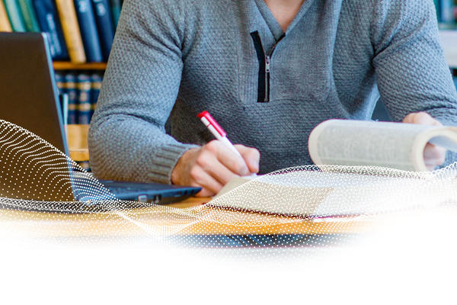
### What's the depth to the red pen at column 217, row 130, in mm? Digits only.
1412

